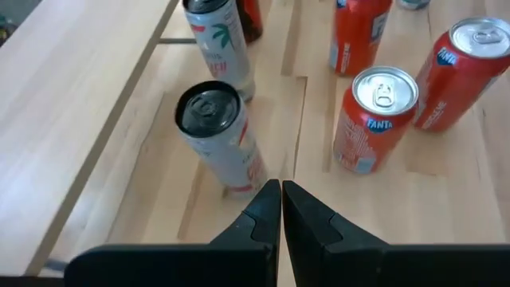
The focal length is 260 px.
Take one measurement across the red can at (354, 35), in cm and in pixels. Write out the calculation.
Physical size ~ 5.9 cm
Edge pixels: (333, 33), (379, 39)
Size in pixels = sqrt((379 - 333)**2 + (39 - 33)**2) = 46 px
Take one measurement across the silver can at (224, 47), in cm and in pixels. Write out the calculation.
Physical size ~ 5.3 cm
Edge pixels: (202, 53), (244, 43)
Size in pixels = sqrt((244 - 202)**2 + (53 - 43)**2) = 43 px
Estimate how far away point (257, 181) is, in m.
0.295
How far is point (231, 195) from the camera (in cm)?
33.0
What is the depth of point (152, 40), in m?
0.276
